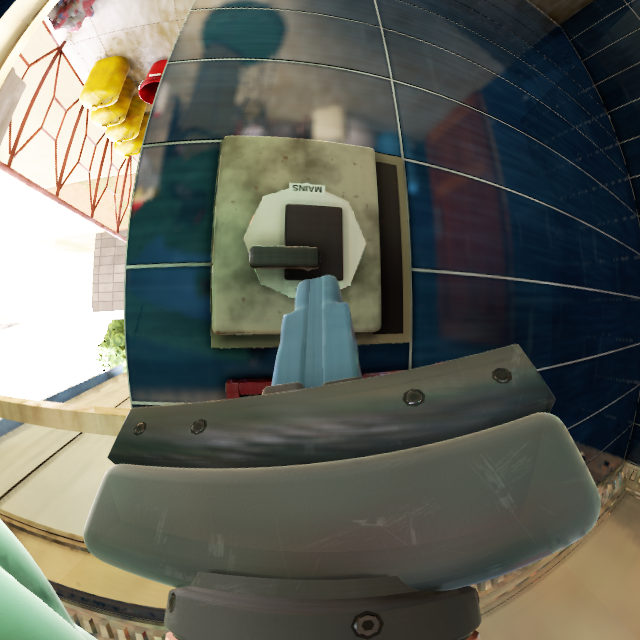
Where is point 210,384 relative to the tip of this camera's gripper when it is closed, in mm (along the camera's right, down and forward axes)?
(-155, 105, 240)

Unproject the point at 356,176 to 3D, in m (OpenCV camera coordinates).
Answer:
(0.054, -0.212, 0.399)

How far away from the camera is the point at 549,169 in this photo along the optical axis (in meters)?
0.551

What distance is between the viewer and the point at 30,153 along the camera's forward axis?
79.67 inches

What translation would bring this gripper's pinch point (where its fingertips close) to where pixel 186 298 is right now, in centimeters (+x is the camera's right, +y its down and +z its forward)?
(-18.6, -1.7, 23.0)

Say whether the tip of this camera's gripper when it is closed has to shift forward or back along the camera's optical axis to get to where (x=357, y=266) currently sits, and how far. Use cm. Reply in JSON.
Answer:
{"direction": "forward", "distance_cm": 24.8}

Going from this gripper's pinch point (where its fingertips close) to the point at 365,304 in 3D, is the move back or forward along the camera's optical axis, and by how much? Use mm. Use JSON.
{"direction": "forward", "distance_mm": 255}

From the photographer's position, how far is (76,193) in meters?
3.537

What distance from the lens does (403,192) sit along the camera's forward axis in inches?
17.43

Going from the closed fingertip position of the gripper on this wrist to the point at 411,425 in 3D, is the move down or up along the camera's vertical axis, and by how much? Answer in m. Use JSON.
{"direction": "down", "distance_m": 0.034}

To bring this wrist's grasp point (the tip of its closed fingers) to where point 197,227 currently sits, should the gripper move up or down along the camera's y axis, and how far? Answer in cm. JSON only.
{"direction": "up", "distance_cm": 11.8}

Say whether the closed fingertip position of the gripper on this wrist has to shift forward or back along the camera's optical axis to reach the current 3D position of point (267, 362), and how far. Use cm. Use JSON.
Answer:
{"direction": "forward", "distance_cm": 25.7}

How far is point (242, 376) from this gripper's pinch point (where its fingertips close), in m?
0.288

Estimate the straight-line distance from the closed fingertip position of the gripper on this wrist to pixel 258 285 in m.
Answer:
0.238

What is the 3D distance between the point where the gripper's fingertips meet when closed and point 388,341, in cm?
31.2

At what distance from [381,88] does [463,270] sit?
1.261 ft

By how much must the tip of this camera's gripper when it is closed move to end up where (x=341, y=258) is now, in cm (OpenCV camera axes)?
(2.8, -6.9, 23.7)

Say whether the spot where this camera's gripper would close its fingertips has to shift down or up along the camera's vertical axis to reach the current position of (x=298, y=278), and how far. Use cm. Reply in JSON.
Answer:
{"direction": "up", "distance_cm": 4.0}

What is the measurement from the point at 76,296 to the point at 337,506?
39797 millimetres

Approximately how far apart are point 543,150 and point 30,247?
11.019m
